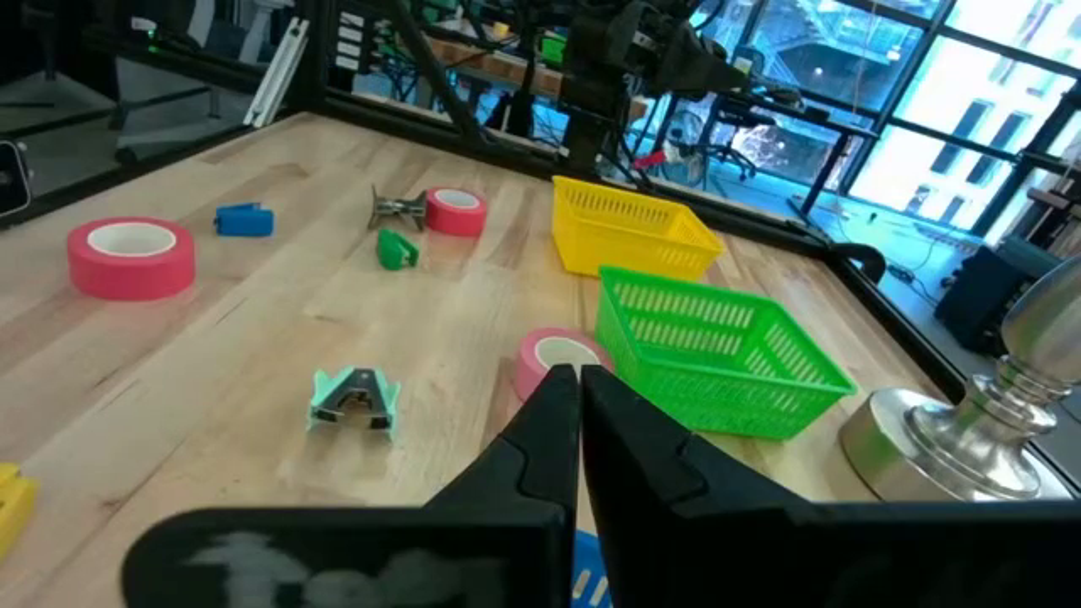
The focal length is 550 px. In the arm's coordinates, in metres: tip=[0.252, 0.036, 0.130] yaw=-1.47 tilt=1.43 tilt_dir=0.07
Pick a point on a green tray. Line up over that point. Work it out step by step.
Green tray: pixel (745, 390)
Where the gripper would land: below the picture
Offset right in the picture ≈ 0.139 m
Offset up in the picture ≈ 0.174 m
Picture right, in the arm's axes = (cos(yaw), sin(yaw)) = (cos(-1.47), sin(-1.47)) = (0.101, -0.995)
Picture up, in the arm's axes = (-sin(yaw), cos(yaw)) = (0.995, 0.101)
Move = offset right * picture right + offset up * picture up = 0.139 * (0.101, -0.995) + 0.174 * (0.995, 0.101) = (0.187, -0.121) m
New position = tip + move = (0.252, 0.036) + (0.187, -0.121) = (0.439, -0.085) m
Length of the move = sqrt(0.187^2 + (-0.121)^2) = 0.223 m
Lined up before the move (within 0.02 m)? 0.223 >= 0.02, so no
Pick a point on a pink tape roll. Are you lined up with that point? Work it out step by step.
Pink tape roll: pixel (553, 347)
Where the gripper would land: below the picture
Offset right in the picture ≈ 0.028 m
Offset up in the picture ≈ 0.216 m
Picture right, in the arm's axes = (cos(yaw), sin(yaw)) = (cos(-1.47), sin(-1.47)) = (0.101, -0.995)
Picture up, in the arm's axes = (-sin(yaw), cos(yaw)) = (0.995, 0.101)
Move = offset right * picture right + offset up * picture up = 0.028 * (0.101, -0.995) + 0.216 * (0.995, 0.101) = (0.218, -0.006) m
New position = tip + move = (0.252, 0.036) + (0.218, -0.006) = (0.470, 0.030) m
Length of the move = sqrt(0.218^2 + (-0.006)^2) = 0.218 m
Lined up (within 0.02 m)? 0.218 >= 0.02, so no
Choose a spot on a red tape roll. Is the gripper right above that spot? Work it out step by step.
Red tape roll: pixel (129, 252)
Where the gripper would land: below the picture
Offset right in the picture ≈ -0.237 m
Offset up in the picture ≈ 0.216 m
Picture right, in the arm's axes = (cos(yaw), sin(yaw)) = (cos(-1.47), sin(-1.47)) = (0.101, -0.995)
Picture up, in the arm's axes = (-sin(yaw), cos(yaw)) = (0.995, 0.101)
Move = offset right * picture right + offset up * picture up = -0.237 * (0.101, -0.995) + 0.216 * (0.995, 0.101) = (0.191, 0.258) m
New position = tip + move = (0.252, 0.036) + (0.191, 0.258) = (0.443, 0.294) m
Length of the move = sqrt(0.191^2 + 0.258^2) = 0.321 m
Lined up (within 0.02 m)? 0.321 >= 0.02, so no
